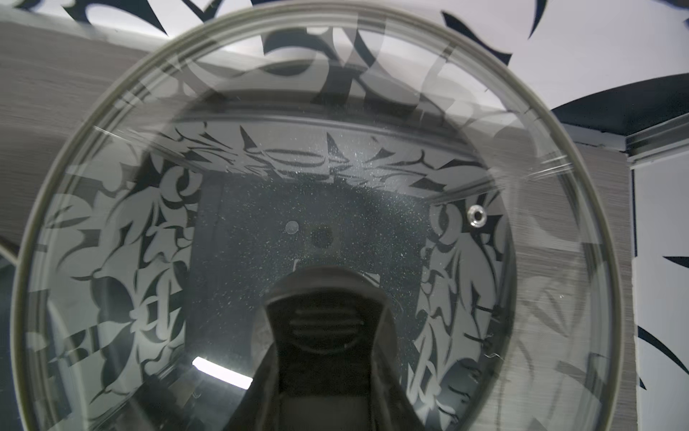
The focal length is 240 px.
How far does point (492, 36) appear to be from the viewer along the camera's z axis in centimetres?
23.7

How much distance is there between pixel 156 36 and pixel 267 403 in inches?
15.65

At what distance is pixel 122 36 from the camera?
300 mm

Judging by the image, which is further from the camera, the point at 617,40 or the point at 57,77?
the point at 57,77

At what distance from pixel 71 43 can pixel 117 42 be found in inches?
2.10

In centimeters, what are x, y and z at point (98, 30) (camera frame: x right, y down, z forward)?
(-28.9, -21.6, 29.8)

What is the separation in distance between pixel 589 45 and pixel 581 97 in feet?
0.251

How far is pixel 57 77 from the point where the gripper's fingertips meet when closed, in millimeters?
435

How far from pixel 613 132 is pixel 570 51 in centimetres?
17.8

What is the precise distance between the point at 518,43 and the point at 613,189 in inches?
9.01

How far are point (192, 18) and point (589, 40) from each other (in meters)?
0.404

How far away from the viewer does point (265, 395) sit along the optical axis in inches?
2.88

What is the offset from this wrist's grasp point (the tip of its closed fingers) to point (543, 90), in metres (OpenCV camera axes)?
(0.246, -0.191, 0.191)

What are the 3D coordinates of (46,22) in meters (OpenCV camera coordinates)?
(-0.349, -0.223, 0.294)

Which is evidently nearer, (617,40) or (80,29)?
(617,40)

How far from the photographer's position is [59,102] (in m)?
0.281

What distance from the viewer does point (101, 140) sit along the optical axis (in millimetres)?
102

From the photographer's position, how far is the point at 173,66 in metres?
0.103

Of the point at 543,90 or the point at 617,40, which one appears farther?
the point at 543,90

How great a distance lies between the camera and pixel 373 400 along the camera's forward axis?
0.232 ft

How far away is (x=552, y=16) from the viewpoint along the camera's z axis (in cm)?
21.4

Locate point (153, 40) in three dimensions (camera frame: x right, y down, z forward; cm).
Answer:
(-22.1, -20.6, 29.9)

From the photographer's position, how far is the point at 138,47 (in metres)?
0.297

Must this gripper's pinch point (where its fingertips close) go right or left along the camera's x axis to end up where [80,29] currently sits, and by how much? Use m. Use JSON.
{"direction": "left", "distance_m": 0.316}
